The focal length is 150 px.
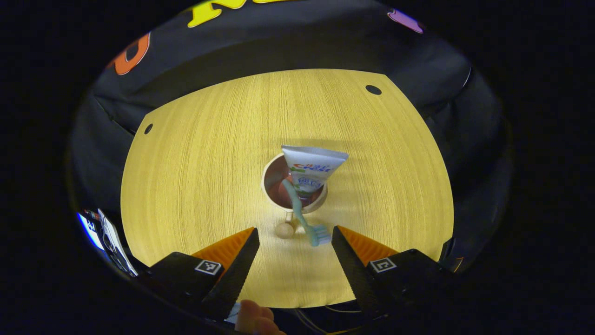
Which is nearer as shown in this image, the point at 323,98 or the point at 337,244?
the point at 337,244

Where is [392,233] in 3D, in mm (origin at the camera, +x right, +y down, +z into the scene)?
(200, 149, 235)

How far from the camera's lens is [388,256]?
2.70 inches

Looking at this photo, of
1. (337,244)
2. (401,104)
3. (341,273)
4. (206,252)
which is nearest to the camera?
(206,252)

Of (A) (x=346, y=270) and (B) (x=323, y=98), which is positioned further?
(B) (x=323, y=98)

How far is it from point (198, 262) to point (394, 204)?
0.33 metres

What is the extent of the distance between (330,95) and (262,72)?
0.819ft

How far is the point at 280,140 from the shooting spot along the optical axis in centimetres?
30.9

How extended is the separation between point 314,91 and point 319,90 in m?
0.01

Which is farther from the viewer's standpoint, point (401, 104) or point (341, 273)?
point (401, 104)

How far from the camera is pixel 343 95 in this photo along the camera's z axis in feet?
1.15

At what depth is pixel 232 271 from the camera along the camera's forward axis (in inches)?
2.76

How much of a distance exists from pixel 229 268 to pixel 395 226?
30.8 cm

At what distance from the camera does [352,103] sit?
1.119 feet

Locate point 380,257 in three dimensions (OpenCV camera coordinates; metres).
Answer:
(0.061, 0.071, 0.076)

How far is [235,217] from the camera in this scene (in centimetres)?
26.1

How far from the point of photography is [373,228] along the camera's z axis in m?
0.24

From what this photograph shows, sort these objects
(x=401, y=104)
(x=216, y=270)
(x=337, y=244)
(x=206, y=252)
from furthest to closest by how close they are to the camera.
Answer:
(x=401, y=104) → (x=337, y=244) → (x=206, y=252) → (x=216, y=270)

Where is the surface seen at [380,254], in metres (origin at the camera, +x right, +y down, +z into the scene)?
(0.062, 0.071, 0.080)

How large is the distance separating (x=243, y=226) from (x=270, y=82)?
0.44m

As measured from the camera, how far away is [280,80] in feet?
1.23

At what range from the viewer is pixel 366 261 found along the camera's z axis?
7.5 cm

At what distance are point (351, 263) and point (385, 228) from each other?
214 mm
